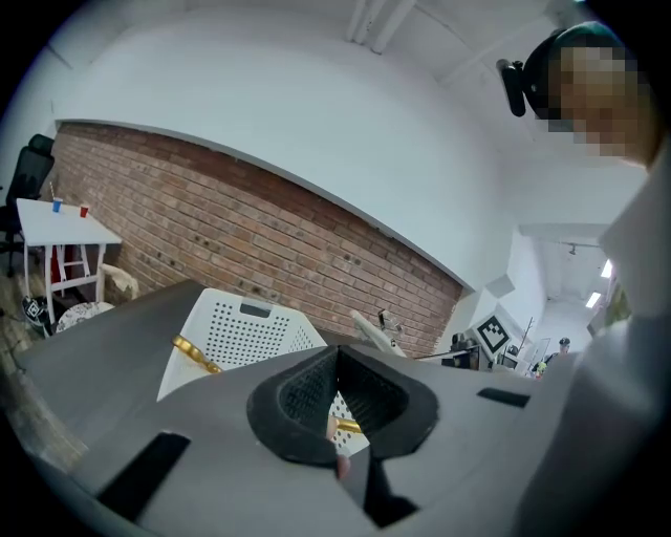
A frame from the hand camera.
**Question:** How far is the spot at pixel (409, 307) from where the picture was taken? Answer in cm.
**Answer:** 106.0 cm

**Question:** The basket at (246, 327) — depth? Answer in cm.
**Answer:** 35.5 cm

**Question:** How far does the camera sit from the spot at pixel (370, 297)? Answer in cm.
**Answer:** 96.1 cm

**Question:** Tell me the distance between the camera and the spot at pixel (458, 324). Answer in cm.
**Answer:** 112.5 cm

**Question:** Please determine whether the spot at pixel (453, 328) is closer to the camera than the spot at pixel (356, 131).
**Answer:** no

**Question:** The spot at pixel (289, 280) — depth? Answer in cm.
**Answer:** 82.1 cm

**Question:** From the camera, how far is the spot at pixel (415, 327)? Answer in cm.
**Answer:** 110.3 cm

